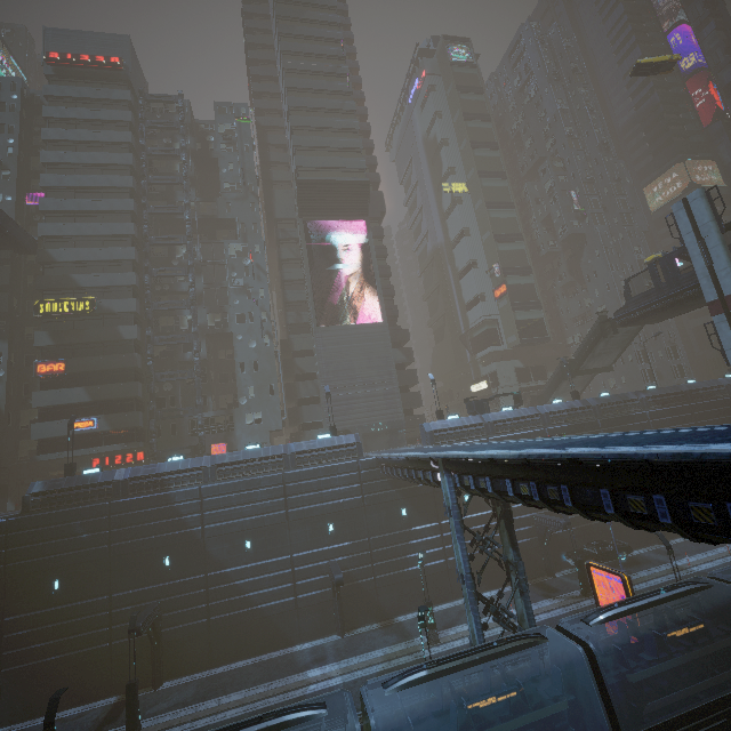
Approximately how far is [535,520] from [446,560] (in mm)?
8678

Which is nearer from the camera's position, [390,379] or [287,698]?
[287,698]

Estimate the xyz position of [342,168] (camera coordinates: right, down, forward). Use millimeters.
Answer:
(-2953, -24847, 46094)

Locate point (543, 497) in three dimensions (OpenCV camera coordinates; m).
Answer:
(5.38, 4.00, 11.08)

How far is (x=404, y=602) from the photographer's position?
92.7ft

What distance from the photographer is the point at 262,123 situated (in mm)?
52125

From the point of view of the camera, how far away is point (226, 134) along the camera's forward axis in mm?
48500

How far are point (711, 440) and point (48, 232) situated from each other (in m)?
53.0

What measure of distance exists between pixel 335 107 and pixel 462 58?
36896mm

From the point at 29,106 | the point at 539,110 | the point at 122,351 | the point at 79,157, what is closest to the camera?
the point at 122,351

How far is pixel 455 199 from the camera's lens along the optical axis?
2510 inches

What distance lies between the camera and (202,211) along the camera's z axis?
45594 millimetres

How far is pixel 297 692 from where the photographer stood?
20.8 metres

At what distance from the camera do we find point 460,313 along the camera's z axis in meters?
65.4

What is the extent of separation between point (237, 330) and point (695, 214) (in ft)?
141

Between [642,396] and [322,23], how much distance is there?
6340 centimetres

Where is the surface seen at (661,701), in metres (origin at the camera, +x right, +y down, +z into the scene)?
(10.61, 12.04, 13.09)

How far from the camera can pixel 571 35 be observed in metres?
73.9

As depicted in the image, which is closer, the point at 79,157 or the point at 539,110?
the point at 79,157

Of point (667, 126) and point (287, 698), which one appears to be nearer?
point (287, 698)

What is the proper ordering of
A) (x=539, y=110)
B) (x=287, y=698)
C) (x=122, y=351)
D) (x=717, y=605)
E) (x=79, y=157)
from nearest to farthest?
(x=717, y=605) < (x=287, y=698) < (x=122, y=351) < (x=79, y=157) < (x=539, y=110)

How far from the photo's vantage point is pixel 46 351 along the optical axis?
3584cm

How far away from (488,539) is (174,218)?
4772cm
